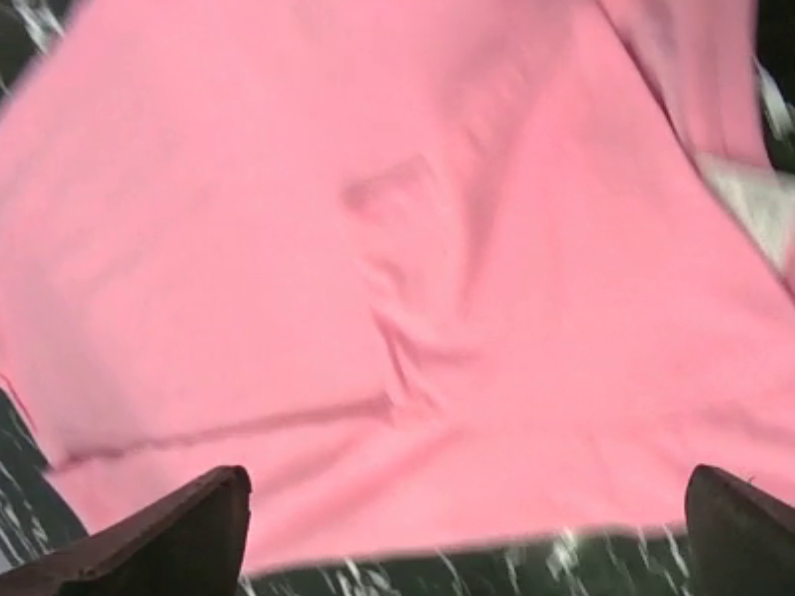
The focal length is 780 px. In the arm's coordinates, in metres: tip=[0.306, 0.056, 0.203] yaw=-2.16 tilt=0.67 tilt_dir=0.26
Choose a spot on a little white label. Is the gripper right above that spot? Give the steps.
Little white label: pixel (754, 202)
Where the gripper would land: (717, 249)
Offset right in the image ≈ 0.010 m
Offset up in the image ≈ 0.017 m
Image right, in the arm's axes = (cos(yaw), sin(yaw)) = (cos(-2.16), sin(-2.16)) = (-0.556, -0.831)
Image up, in the arm's axes = (-sin(yaw), cos(yaw)) = (0.831, -0.556)
Move = offset right · image right + offset up · image up = 0.010 · (-0.556, -0.831) + 0.017 · (0.831, -0.556) = (0.009, -0.018) m
New position = tip + move = (0.306, 0.056) + (0.009, -0.018) = (0.315, 0.038) m
Distance to move = √(0.009² + (-0.018)²) = 0.02012 m
Lined up (within 0.02 m)? 0.02012 ≥ 0.02, so no
